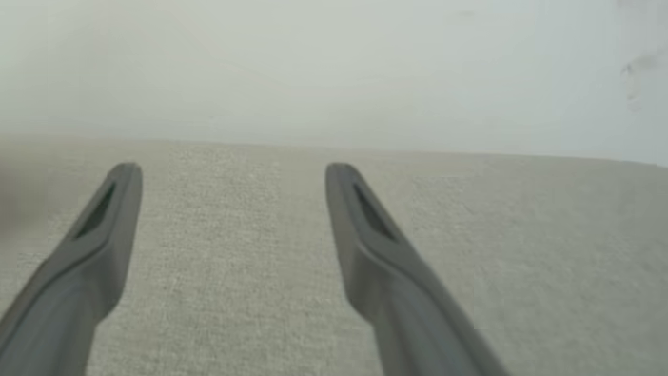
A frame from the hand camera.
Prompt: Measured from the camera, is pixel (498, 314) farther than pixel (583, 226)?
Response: Nope

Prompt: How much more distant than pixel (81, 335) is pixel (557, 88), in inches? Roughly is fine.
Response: 20 in

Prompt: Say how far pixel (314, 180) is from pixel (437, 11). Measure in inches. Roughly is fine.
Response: 11 in

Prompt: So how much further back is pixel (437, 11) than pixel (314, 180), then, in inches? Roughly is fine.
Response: 7 in

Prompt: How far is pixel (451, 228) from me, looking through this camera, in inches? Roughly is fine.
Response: 12 in

